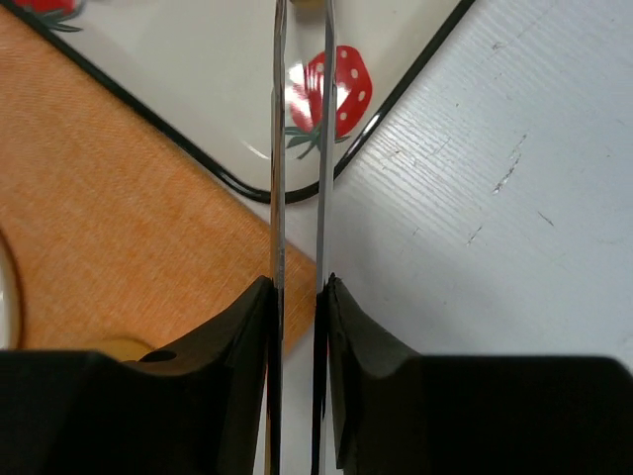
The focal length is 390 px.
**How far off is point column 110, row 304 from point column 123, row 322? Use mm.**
14 mm

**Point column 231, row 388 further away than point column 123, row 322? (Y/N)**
N

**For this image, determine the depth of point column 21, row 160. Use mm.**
238 mm

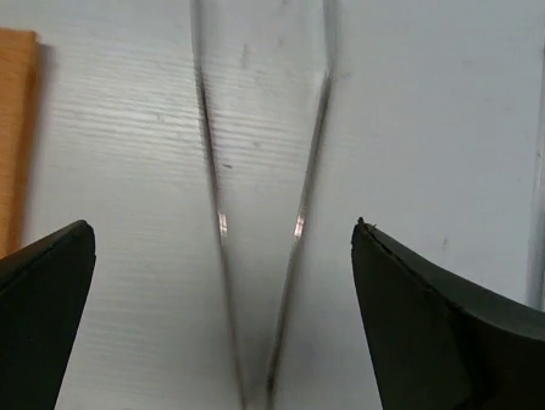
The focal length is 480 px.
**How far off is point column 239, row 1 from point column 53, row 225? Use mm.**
180 mm

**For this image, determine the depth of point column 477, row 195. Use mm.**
305 mm

